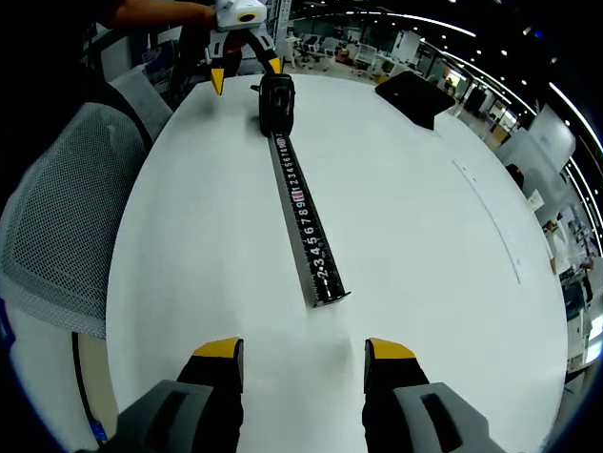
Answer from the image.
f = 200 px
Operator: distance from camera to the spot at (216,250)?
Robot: 164 mm.
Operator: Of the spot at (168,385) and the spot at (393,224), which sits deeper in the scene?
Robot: The spot at (393,224).
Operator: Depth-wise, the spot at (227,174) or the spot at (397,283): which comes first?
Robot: The spot at (397,283).
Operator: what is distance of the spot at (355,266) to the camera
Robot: 173 mm.
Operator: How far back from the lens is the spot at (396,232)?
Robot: 200 mm.
